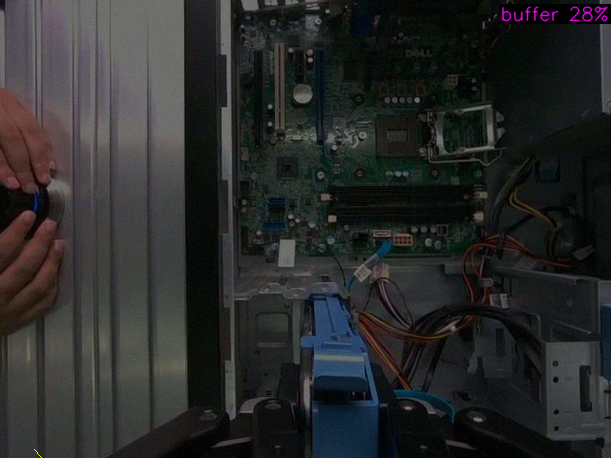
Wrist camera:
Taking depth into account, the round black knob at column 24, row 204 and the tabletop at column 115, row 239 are 9 cm apart.
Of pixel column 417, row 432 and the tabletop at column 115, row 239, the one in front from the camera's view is pixel column 417, row 432.
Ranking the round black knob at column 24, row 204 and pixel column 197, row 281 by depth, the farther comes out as the round black knob at column 24, row 204.
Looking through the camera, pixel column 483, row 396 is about 38 cm away.
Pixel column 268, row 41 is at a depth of 38 cm.
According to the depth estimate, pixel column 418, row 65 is 37 cm from the camera.
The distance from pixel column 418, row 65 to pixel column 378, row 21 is 6 cm.
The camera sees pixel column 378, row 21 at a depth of 36 cm.
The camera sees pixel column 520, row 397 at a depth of 32 cm.
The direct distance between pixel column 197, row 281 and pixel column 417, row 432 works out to 16 cm.
